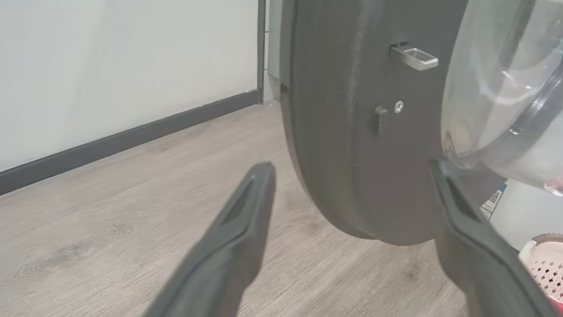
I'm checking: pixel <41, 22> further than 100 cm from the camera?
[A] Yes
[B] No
B
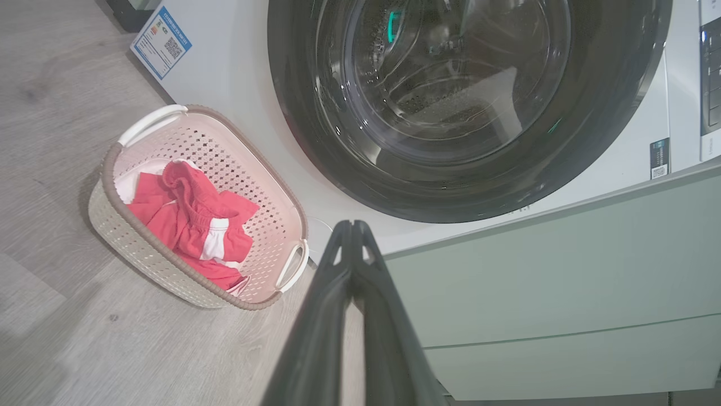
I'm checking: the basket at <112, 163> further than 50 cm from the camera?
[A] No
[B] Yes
A
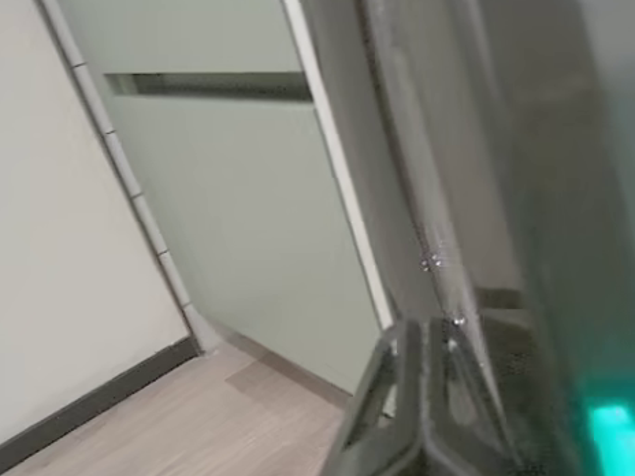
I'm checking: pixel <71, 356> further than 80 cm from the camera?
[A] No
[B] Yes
B
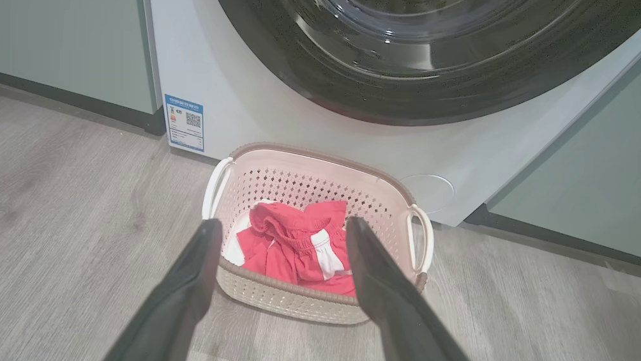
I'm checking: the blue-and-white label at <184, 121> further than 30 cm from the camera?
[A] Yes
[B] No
A
